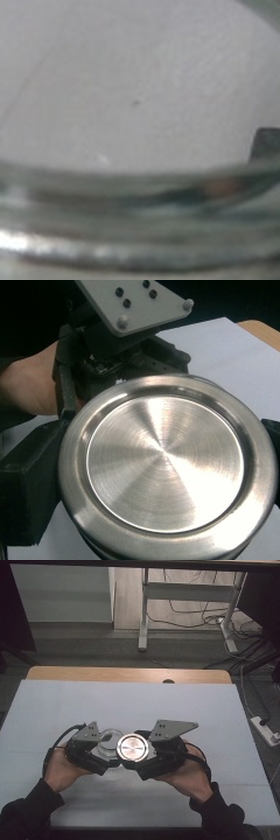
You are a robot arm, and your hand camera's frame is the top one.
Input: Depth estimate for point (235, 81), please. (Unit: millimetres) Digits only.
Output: 272
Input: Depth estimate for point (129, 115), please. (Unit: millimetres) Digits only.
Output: 250
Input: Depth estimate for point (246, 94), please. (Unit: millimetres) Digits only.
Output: 269
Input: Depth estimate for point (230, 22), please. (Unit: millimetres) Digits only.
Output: 292
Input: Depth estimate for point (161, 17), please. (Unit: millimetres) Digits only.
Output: 286
